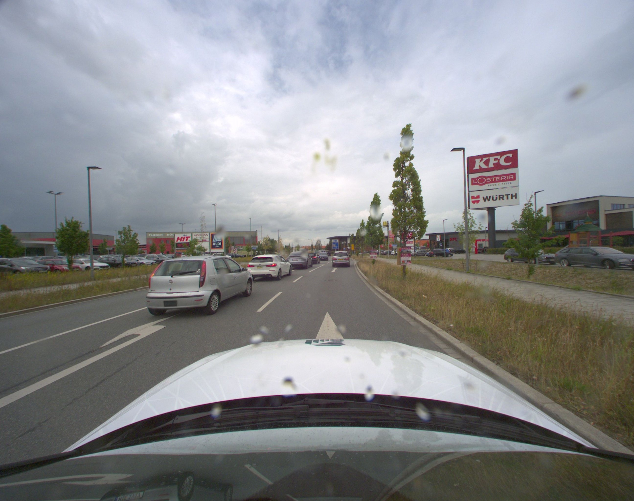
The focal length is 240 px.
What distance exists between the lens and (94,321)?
5.79 meters

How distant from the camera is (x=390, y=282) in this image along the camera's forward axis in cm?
988

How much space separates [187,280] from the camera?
558 centimetres

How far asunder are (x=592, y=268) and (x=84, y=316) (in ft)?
84.2

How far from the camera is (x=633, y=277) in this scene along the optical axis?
12.3 m

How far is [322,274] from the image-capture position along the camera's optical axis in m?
16.0

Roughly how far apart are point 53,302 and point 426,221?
1479 cm

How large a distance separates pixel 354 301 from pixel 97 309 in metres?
7.87

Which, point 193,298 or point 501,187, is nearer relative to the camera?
point 193,298

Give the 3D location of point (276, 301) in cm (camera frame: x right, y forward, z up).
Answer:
(-142, 748, -161)

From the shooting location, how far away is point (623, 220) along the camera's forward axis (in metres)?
38.5

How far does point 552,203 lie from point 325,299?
61.1 m

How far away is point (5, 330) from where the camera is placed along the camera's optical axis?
5.31 metres

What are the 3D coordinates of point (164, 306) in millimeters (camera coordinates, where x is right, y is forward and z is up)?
(-3755, 5662, -1359)

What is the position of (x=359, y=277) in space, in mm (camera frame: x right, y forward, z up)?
(2266, 14067, -1642)

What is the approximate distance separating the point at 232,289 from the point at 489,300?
7204 mm

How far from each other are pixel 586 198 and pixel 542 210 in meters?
44.8

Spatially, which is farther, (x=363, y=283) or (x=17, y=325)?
(x=363, y=283)

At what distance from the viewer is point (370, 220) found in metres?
21.8

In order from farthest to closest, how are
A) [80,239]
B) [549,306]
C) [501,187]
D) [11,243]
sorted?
[501,187] > [11,243] > [80,239] > [549,306]

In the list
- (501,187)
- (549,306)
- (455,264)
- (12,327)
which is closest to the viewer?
(549,306)

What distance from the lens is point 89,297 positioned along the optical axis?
935cm

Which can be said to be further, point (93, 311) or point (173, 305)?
point (93, 311)
